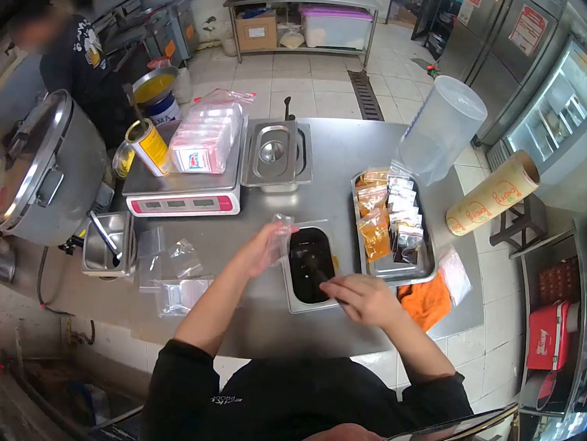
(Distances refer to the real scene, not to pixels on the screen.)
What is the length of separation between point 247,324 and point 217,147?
0.45 metres

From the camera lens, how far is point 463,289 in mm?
499

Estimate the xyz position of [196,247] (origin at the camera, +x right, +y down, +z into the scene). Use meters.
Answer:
(-0.242, 0.068, 0.555)

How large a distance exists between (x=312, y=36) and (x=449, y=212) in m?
2.33

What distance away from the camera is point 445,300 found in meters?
0.49

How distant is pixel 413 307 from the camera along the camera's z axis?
49.6cm

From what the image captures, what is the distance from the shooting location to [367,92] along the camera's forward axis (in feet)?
6.45

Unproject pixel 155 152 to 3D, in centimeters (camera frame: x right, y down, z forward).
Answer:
(-30.9, -15.0, 44.8)

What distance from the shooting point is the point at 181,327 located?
0.35 metres

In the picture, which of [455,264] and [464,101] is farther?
[455,264]

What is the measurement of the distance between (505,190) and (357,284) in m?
0.40

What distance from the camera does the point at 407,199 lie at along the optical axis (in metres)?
0.57

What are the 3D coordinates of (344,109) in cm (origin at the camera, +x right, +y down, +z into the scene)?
(44.1, -94.3, 182.9)

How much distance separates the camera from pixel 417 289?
509 millimetres

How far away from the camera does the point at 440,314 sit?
1.593ft

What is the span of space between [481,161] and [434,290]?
7.083 feet

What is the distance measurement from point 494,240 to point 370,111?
1561 millimetres

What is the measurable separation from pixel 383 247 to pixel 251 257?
1.067ft

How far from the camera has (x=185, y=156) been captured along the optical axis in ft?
1.56
